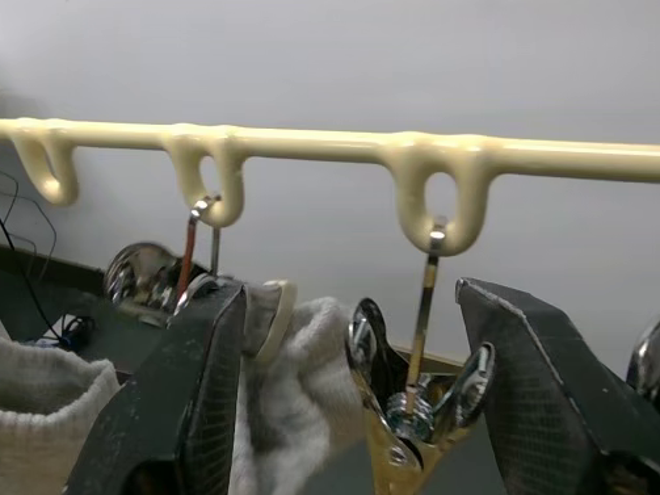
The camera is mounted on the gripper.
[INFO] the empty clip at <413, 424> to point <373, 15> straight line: 0.72 meters
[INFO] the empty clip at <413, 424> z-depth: 0.10 meters
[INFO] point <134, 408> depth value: 0.06 meters
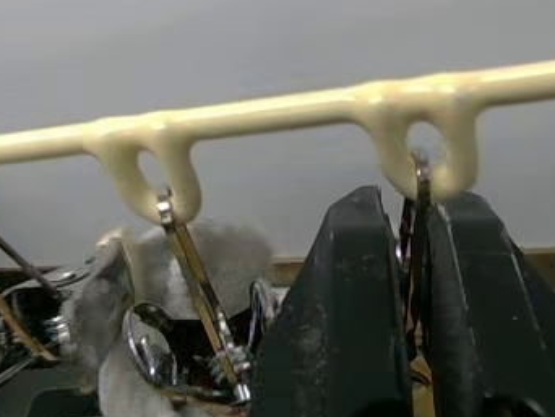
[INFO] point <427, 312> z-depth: 0.09 meters
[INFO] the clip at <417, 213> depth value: 0.09 meters
